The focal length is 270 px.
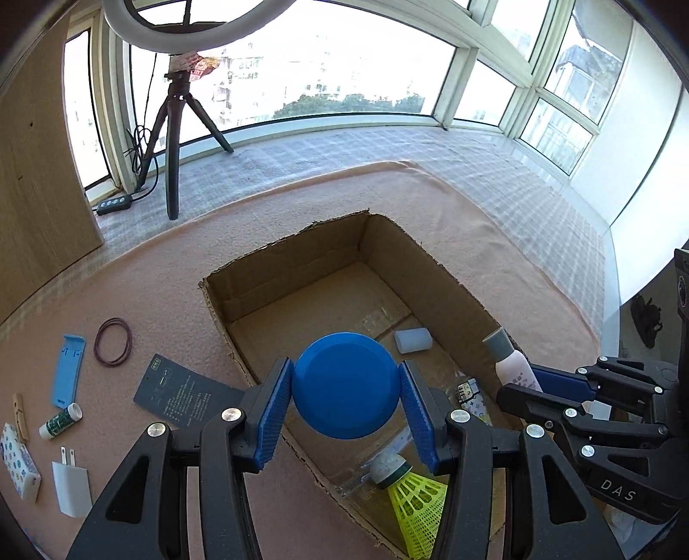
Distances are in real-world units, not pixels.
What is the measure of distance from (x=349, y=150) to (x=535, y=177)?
2.447ft

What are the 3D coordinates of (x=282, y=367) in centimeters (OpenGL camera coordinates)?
(-2.8, -3.2, -10.9)

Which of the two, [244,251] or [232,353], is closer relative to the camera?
[232,353]

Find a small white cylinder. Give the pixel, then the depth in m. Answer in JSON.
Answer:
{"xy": [413, 340], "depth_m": 0.227}

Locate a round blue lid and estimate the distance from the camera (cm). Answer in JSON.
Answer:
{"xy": [345, 385], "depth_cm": 11.1}

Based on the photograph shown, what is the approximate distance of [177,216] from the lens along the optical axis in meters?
0.287

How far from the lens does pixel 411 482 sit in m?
0.139

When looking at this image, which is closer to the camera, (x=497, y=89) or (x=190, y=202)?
(x=190, y=202)

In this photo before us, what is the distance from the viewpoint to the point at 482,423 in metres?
0.071

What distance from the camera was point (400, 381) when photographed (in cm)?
11.5

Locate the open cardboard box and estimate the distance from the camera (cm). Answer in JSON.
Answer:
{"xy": [297, 254], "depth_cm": 21.9}

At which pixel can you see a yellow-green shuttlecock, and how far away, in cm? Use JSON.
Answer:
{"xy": [408, 491], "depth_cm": 13.4}

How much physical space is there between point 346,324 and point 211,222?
20.7 cm

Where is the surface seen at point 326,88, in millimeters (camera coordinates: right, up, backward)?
(-45, 467, -467)

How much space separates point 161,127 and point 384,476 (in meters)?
0.465

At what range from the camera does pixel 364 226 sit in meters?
0.251

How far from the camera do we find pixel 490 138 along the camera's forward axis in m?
0.886

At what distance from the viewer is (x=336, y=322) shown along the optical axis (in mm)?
234

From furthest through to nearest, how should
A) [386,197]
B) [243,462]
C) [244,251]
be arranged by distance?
1. [386,197]
2. [244,251]
3. [243,462]

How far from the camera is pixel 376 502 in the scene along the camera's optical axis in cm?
15.1

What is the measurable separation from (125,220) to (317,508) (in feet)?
1.346
